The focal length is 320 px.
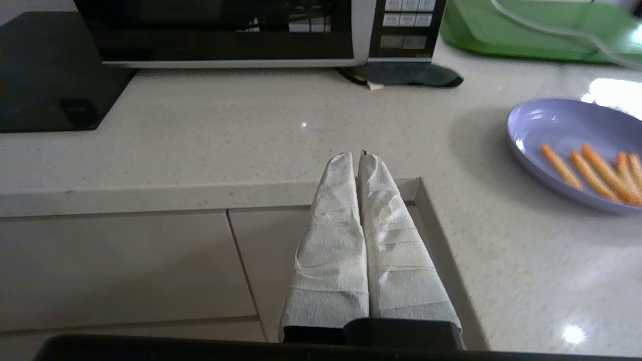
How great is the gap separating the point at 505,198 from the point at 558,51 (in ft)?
1.237

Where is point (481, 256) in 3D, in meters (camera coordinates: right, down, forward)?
(0.138, 0.066, 0.280)

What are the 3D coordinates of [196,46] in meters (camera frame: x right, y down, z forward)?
(-0.176, -0.187, 0.447)

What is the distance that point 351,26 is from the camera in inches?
16.94

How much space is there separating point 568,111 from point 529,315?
0.303m

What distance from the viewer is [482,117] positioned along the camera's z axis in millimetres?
417

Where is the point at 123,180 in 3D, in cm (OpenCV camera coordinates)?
(-21.8, -0.1, 35.1)

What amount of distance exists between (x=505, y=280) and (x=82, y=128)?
0.496m

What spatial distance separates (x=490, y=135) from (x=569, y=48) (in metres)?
0.306

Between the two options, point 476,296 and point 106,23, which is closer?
point 476,296

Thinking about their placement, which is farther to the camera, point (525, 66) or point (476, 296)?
point (525, 66)

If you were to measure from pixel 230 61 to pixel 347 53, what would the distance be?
0.168 metres

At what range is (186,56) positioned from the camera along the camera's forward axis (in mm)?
457

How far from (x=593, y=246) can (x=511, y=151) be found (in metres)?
0.128

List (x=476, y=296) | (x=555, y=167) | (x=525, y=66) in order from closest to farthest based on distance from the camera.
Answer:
(x=476, y=296)
(x=555, y=167)
(x=525, y=66)

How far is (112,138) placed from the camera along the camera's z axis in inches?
15.84

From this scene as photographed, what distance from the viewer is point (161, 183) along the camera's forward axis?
13.69 inches

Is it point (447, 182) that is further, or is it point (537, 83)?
point (537, 83)

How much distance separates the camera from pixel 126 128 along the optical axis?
16.30 inches

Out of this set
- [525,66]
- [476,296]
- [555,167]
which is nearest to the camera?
[476,296]

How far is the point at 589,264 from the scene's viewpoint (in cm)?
27.1

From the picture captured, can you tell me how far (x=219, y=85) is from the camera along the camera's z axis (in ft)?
1.570

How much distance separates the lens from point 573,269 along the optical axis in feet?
0.882
